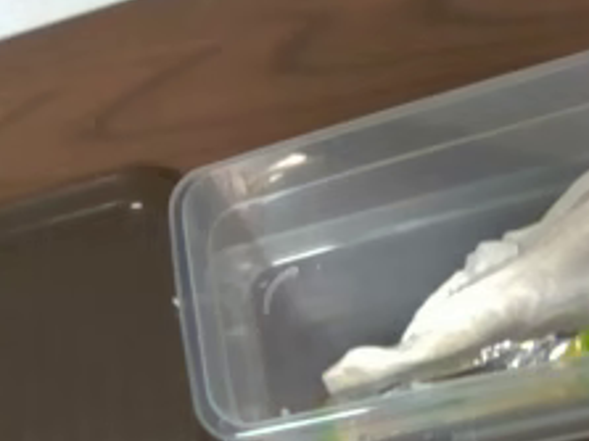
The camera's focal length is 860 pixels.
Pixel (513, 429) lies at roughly 41.3cm from the camera.
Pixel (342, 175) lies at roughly 43.2cm from the camera.
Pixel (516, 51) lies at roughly 51.9cm from the camera.
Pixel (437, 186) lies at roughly 45.0cm from the camera.
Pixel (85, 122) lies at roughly 56.4cm from the camera.
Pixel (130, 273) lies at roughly 49.9cm from the camera.
